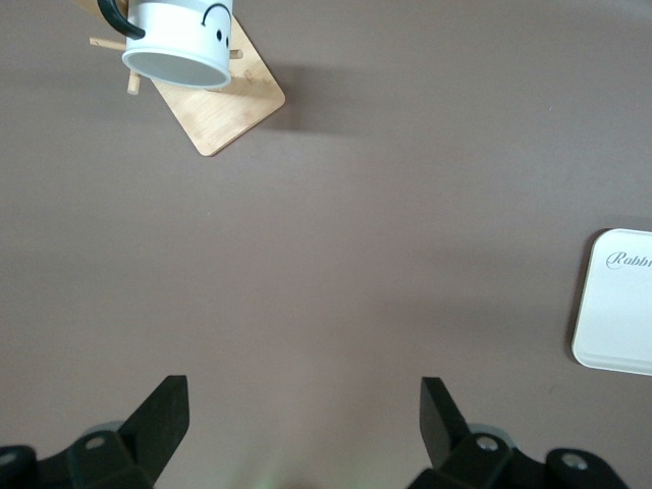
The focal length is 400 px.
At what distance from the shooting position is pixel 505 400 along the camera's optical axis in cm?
64.2

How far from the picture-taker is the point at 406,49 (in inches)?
22.91

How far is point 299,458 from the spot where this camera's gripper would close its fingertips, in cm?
60.8

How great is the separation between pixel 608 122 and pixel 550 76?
0.109 m

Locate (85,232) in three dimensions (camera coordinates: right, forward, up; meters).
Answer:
(-0.413, 0.663, 0.027)

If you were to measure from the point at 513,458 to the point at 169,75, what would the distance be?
41.9 cm

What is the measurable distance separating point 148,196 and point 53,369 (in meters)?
0.367

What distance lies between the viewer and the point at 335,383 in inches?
26.08

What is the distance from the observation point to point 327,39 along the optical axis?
589mm

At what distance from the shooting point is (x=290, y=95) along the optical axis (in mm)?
605

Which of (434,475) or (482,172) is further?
(482,172)

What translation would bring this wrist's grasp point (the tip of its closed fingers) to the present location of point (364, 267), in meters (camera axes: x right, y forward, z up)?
(0.066, 0.468, 0.033)

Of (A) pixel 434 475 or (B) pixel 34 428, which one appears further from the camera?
(B) pixel 34 428

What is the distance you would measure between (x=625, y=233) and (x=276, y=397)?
609mm

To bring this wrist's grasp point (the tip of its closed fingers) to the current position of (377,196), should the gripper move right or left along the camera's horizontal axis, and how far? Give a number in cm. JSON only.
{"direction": "right", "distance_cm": 8.5}

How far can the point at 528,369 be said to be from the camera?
63.1cm

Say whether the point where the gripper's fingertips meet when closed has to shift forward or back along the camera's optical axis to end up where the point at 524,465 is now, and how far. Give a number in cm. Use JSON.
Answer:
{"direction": "back", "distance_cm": 6.1}

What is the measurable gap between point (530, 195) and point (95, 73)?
0.708 m

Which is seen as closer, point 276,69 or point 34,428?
point 276,69

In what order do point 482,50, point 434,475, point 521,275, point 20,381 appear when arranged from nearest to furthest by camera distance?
point 434,475 < point 482,50 < point 521,275 < point 20,381

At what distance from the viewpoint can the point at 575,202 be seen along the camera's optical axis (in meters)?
0.591

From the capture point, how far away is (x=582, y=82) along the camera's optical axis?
0.568m

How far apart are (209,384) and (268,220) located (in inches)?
12.03

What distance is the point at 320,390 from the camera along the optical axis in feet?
2.188

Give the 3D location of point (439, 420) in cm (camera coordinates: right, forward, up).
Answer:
(3.4, 12.2, -5.3)

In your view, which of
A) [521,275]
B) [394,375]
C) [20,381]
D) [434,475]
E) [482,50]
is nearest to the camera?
[434,475]

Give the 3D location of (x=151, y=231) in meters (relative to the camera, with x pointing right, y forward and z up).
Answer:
(-0.296, 0.653, 0.028)
